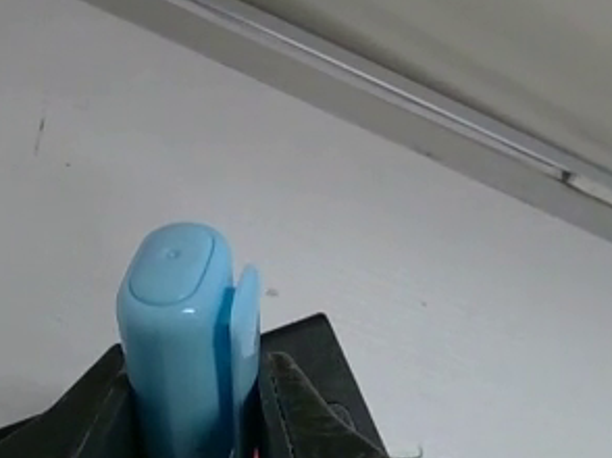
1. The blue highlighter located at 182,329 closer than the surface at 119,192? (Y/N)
Y
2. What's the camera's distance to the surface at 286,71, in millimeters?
Maybe 383mm.
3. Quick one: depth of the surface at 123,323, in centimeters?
It's about 11.3cm away.
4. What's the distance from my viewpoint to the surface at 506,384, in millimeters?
Estimated at 359mm.
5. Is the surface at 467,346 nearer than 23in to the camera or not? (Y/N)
Y
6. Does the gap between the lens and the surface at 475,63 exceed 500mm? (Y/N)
N
